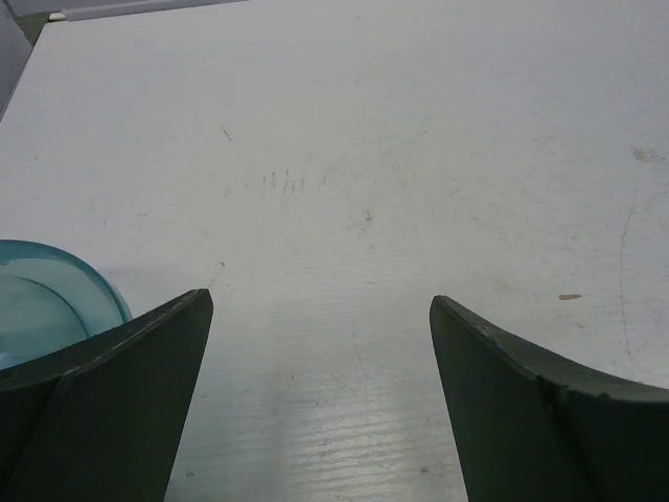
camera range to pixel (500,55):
34.2 centimeters
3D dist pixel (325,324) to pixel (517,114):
21.6 centimeters
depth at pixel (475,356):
10.3 centimeters
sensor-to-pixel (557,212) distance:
25.6 centimeters
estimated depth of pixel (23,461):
6.4 centimeters
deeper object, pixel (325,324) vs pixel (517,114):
pixel (517,114)
